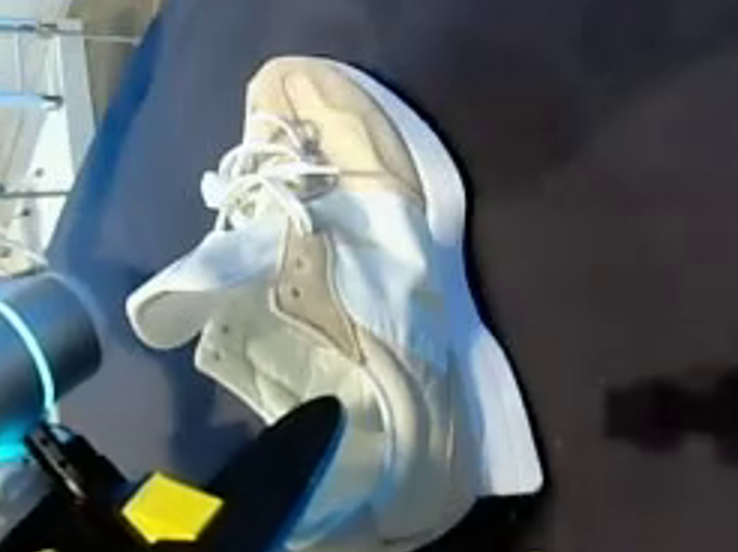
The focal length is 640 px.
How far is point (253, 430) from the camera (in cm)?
51.0
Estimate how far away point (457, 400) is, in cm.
27.0
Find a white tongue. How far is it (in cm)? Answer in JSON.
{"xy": [184, 295], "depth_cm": 26.7}
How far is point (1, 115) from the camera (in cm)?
373.3
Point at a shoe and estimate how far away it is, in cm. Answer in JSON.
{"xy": [322, 289], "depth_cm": 26.5}
